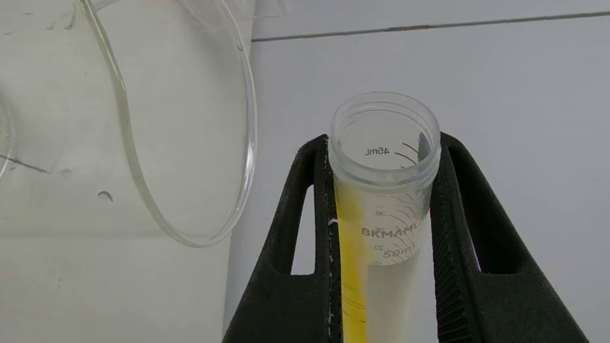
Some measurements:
(1) I'd like the distance from the camera to the spot at (450, 93). In millimeters, please.
Solution: 397mm.
(2) Is the camera closer to the spot at (68, 89) than to the spot at (547, 218)? Reply YES or NO.
Solution: YES.
(3) Compute the depth of the spot at (117, 103) in camera coordinates. In millimeters, please.
Solution: 248mm.
(4) Length of the straight line joining the spot at (450, 93) and the spot at (277, 338)? In millimeters, please.
Solution: 373mm.
(5) how far away is the spot at (68, 89) from the spot at (117, 103)
In millimeters, please.
Solution: 36mm.
